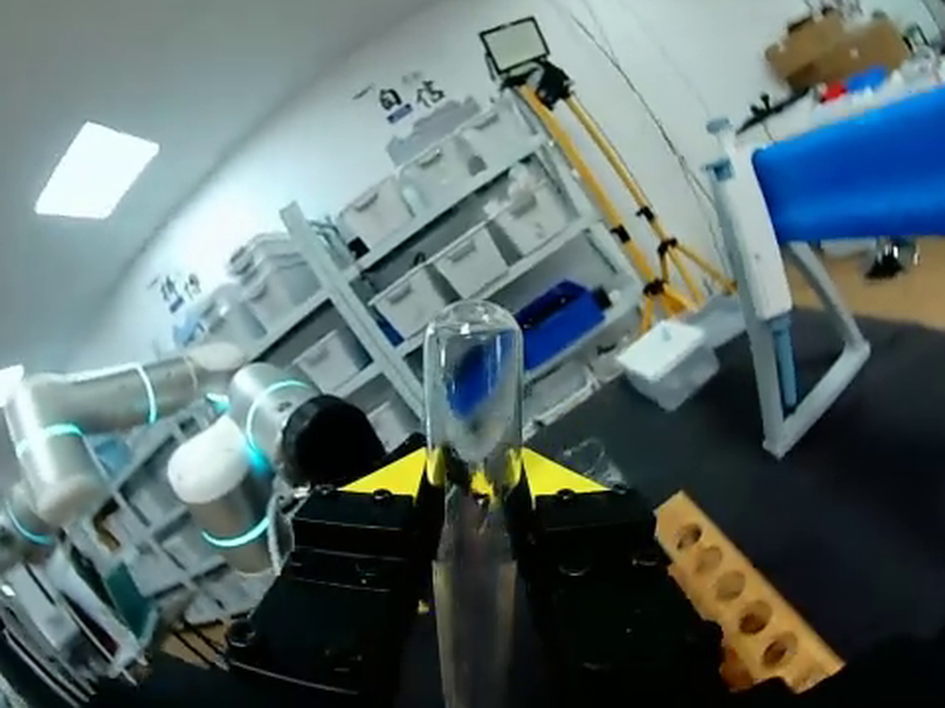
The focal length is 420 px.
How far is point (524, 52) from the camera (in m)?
1.521
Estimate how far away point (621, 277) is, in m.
2.098
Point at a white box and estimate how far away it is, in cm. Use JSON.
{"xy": [471, 264], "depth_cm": 174.6}
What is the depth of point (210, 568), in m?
2.157
